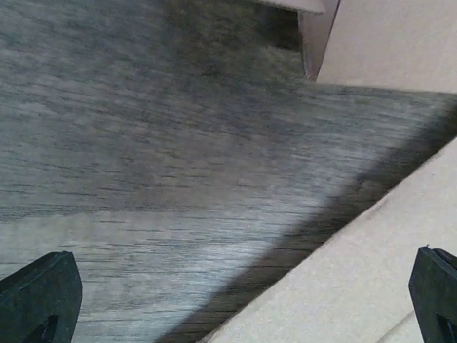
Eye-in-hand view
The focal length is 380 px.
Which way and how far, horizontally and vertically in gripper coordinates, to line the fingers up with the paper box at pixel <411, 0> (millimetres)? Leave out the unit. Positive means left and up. -50, 60
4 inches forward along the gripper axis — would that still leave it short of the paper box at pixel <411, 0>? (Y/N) N
